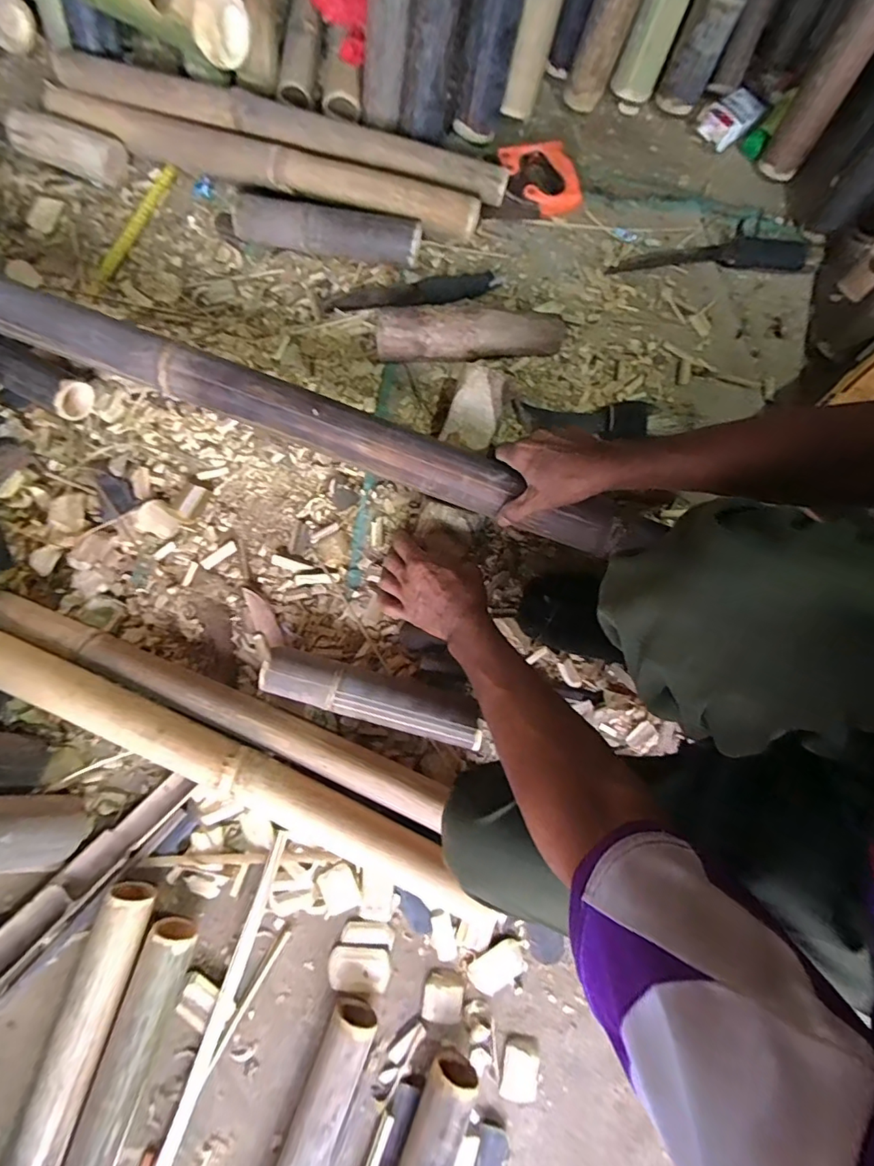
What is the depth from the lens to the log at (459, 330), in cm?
70.8
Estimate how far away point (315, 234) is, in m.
0.716
